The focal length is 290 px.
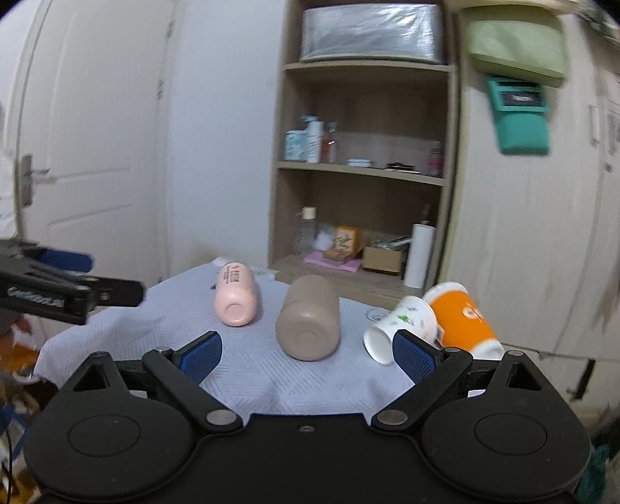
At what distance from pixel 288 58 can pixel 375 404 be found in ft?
2.875

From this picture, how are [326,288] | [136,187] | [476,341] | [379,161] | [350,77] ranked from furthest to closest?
1. [136,187]
2. [379,161]
3. [350,77]
4. [326,288]
5. [476,341]

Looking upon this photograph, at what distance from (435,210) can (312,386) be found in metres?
0.796

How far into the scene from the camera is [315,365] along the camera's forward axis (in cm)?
33.4

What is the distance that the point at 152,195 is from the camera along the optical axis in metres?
1.354

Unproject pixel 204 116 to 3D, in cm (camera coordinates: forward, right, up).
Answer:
(124.5, -51.1, 76.4)

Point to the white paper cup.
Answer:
(399, 323)

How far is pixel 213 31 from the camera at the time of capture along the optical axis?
1068 millimetres

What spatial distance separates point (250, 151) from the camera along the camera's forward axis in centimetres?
121.6

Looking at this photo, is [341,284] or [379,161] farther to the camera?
[379,161]

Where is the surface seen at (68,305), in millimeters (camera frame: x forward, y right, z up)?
(118, -131, -20)

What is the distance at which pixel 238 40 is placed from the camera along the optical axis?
3.447ft

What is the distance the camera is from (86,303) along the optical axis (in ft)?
0.415

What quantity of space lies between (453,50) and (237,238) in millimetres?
1197

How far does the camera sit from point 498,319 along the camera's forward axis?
598 millimetres

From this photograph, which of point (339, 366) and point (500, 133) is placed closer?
point (339, 366)

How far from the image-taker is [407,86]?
2.362ft

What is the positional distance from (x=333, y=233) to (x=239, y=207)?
1.775ft
